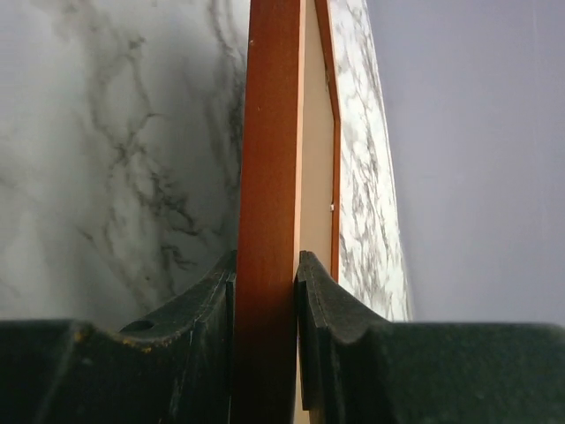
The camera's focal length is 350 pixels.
- camera range to pixel (108, 130): 223 mm
- camera range to pixel (421, 215): 682 mm
- camera range to pixel (432, 297): 718 mm
- camera range to pixel (256, 87): 117 mm
- camera range to pixel (3, 250): 177 mm
- camera range to pixel (355, 346): 42 mm
- pixel (209, 281) camera depth: 105 mm
